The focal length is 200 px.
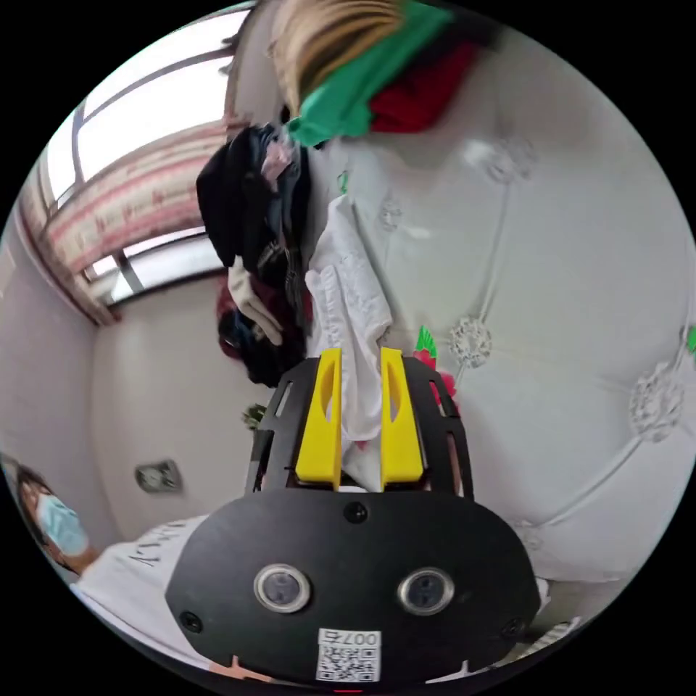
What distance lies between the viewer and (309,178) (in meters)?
0.347

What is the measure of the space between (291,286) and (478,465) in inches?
24.17

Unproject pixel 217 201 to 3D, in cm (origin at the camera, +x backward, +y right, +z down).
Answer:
(-28.2, -25.9, -30.0)

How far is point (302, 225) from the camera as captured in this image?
1.543ft

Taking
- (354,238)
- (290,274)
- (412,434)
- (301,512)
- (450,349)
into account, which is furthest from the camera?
(290,274)

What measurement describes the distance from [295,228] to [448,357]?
51.5cm

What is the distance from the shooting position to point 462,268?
0.373ft

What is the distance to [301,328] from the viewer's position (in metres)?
0.746

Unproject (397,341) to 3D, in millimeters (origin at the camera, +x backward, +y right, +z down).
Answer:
(-203, 49, -14)

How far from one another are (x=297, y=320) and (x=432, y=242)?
626 mm

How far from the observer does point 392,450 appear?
6.5 centimetres

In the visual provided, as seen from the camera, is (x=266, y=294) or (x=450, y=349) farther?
(x=266, y=294)

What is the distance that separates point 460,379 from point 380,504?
0.117 meters

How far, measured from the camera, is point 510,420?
9.8 centimetres

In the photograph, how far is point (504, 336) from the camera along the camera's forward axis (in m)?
0.096

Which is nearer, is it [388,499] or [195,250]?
[388,499]

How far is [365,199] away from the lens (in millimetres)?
194

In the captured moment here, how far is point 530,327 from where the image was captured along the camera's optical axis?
80 mm

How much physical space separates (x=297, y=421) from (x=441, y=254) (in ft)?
0.459

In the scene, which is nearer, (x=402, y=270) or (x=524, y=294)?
(x=524, y=294)

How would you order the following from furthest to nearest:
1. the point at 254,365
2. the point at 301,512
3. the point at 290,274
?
the point at 254,365
the point at 290,274
the point at 301,512

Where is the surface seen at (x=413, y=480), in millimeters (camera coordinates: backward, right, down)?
(-58, 21, 41)

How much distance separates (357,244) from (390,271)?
0.056 m
